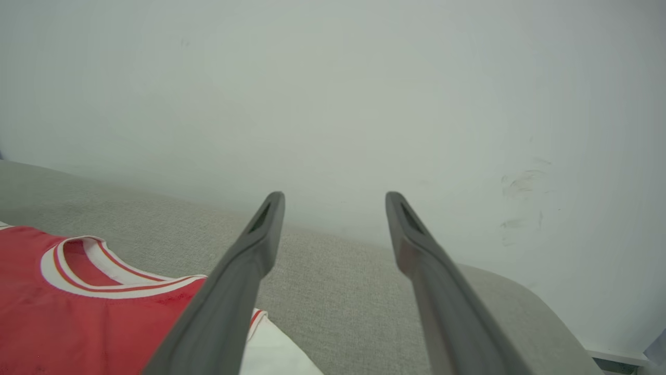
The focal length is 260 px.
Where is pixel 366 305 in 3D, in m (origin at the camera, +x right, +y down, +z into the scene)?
(0.039, 0.135, 0.281)

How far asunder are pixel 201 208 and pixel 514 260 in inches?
26.63

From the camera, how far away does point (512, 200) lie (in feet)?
1.737

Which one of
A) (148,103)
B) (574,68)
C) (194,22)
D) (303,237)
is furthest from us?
(148,103)

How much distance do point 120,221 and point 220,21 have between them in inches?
16.11

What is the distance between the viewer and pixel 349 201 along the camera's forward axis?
0.580m

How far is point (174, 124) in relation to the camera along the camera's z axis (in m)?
0.576

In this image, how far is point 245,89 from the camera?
0.526 meters

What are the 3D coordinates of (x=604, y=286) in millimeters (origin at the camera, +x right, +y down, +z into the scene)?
(657, 245, 568)

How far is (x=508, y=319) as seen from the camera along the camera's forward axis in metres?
0.313

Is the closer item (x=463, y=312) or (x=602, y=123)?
(x=463, y=312)

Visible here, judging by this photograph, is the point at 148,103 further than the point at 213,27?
Yes

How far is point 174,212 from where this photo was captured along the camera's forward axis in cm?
38.6

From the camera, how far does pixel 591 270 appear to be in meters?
0.558

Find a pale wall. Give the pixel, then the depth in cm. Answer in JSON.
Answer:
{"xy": [333, 94], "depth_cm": 50.6}

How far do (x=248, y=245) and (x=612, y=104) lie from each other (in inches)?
26.95

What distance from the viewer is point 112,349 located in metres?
0.180

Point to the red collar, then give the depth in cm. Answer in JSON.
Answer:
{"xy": [99, 271], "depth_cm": 24.1}

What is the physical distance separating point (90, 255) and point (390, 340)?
1.064ft
